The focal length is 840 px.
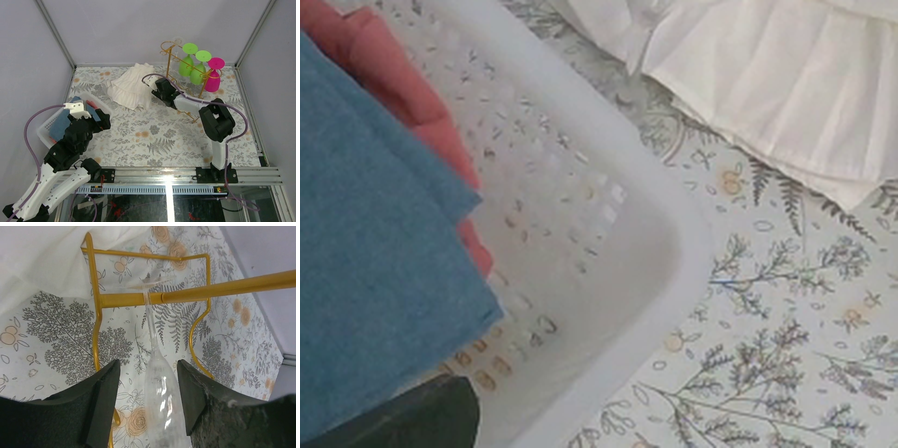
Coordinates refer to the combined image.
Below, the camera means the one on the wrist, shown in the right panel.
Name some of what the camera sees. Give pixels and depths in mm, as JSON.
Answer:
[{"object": "white basket", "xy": [602, 230], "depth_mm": 348}, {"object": "red cloth", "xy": [398, 90], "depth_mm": 366}]

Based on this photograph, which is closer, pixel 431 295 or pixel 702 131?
pixel 431 295

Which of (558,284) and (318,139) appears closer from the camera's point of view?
(318,139)

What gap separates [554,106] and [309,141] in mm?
87

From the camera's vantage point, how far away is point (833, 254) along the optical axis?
17.12 inches

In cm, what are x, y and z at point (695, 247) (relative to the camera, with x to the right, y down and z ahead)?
(3.6, 0.9, 31.1)

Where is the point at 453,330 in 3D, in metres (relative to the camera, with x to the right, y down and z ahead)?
(-0.053, 0.040, 0.323)

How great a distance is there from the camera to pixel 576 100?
1.094 ft

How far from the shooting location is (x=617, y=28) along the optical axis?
46.3cm

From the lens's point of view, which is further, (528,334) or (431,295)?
(528,334)

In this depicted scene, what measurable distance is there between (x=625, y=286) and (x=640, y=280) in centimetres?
1.4

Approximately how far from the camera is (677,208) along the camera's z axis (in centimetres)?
31.7

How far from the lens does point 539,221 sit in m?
0.376

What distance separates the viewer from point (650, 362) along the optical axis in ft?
1.314

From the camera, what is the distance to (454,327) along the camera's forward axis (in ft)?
1.061

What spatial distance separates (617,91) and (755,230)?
0.105 meters

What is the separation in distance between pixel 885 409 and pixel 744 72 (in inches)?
7.52

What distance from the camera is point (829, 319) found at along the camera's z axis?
41.9cm
